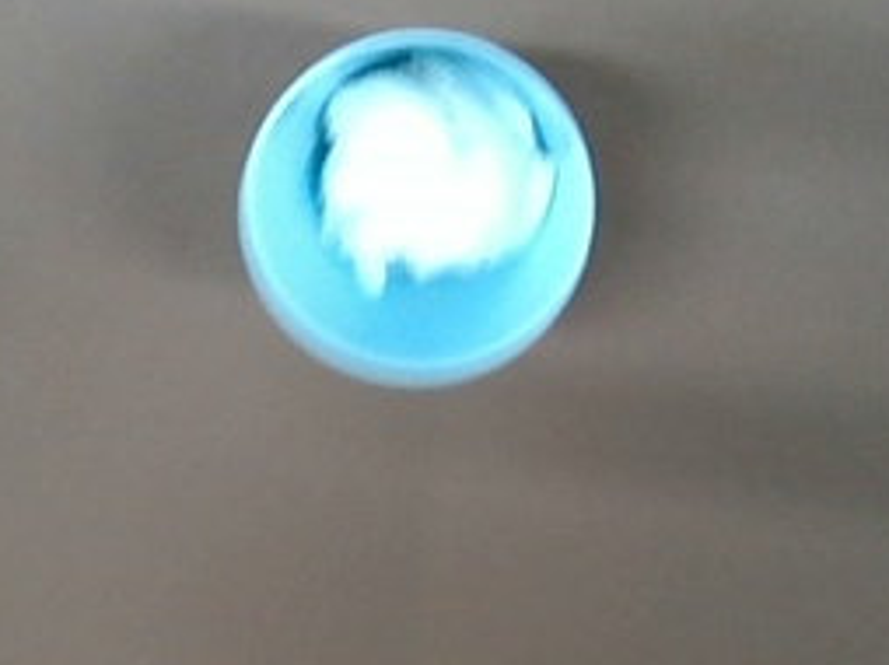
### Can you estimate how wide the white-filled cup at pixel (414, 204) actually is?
around 8.2 cm

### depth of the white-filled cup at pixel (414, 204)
around 33.8 cm

